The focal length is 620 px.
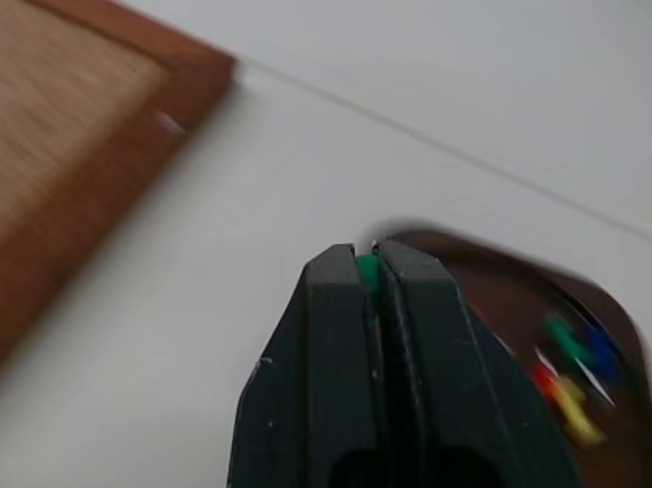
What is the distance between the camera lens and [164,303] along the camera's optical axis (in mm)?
163

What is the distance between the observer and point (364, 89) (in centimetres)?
25.5

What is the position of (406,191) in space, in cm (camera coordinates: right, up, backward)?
(2.9, 1.9, -22.3)

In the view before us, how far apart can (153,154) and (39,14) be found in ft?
0.257

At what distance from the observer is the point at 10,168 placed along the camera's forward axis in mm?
167

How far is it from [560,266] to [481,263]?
0.039 meters

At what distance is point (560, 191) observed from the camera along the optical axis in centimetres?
25.5

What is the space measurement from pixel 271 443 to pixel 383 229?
0.150 m

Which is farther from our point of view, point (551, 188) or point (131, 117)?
point (551, 188)

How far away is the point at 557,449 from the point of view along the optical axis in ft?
0.205

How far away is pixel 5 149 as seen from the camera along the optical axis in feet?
0.556

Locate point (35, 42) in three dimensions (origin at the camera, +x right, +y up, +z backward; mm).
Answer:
(-100, 69, -199)

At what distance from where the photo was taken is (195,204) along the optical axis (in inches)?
7.36

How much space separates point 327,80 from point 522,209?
0.094 metres

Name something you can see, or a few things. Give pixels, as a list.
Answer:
- green pin (363, 268)

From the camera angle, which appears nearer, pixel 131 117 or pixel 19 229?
pixel 19 229

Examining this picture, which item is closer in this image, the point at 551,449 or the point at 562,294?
the point at 551,449

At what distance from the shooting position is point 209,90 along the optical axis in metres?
0.214
